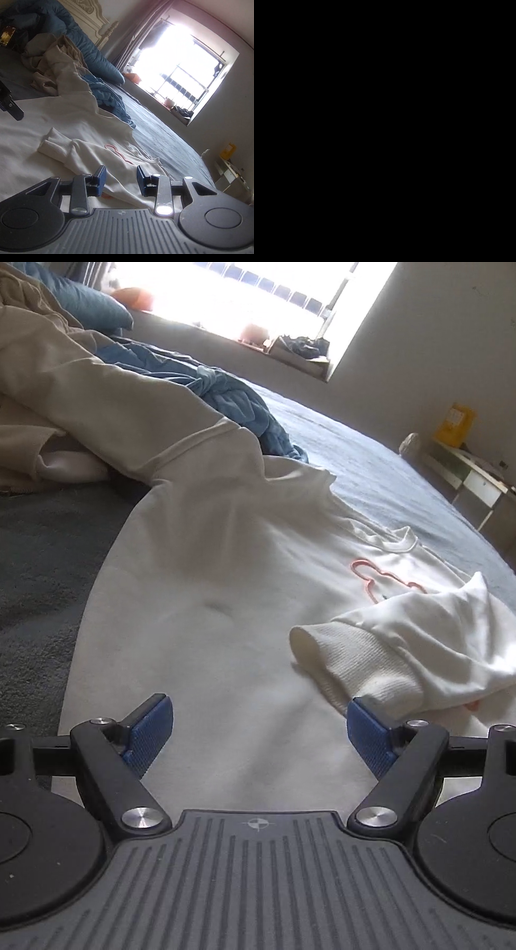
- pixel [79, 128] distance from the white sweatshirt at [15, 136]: 18.6 centimetres
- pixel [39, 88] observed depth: 42.5 centimetres
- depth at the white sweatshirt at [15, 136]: 21.3 centimetres
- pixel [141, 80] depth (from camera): 262.6 centimetres
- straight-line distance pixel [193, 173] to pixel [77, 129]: 68.8 centimetres
